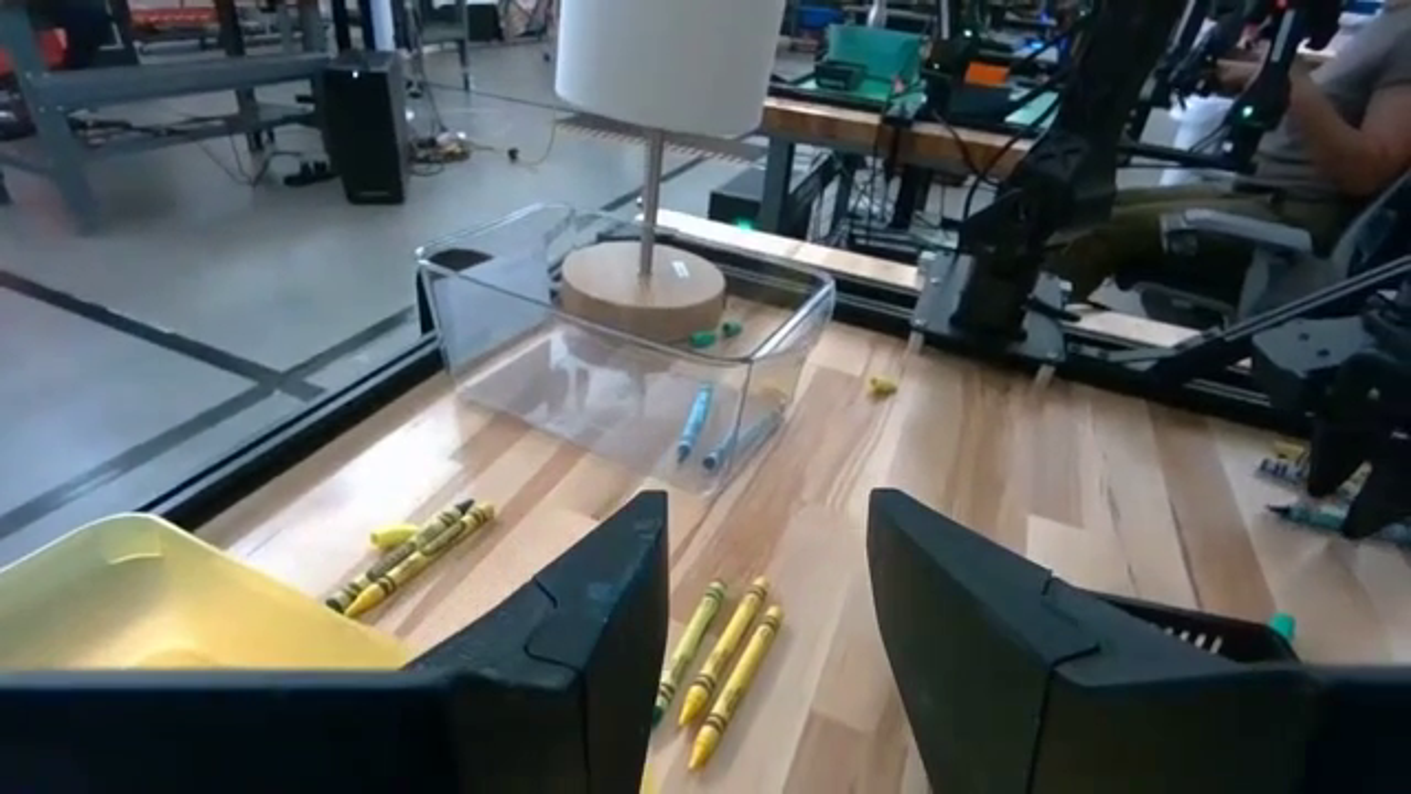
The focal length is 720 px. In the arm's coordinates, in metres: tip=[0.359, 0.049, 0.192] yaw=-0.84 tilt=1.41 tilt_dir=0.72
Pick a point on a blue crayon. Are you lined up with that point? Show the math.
Blue crayon: pixel (693, 424)
Where the gripper would land if lowered straight down: below the picture
Offset right in the picture ≈ -0.007 m
Offset up in the picture ≈ 0.262 m
Picture right, in the arm's axes = (cos(yaw), sin(yaw)) = (cos(-0.84), sin(-0.84)) = (0.667, -0.745)
Picture up, in the arm's axes = (-sin(yaw), cos(yaw)) = (0.745, 0.667)
Move = offset right × picture right + offset up × picture up = -0.007 × (0.667, -0.745) + 0.262 × (0.745, 0.667) = (0.191, 0.180) m
Goal = tip + move = (0.359, 0.049) + (0.191, 0.180) = (0.550, 0.229) m
Distance to move = √(0.191² + 0.180²) = 0.262 m
Lined up (within 0.02 m)? 0.262 ≥ 0.02, so no
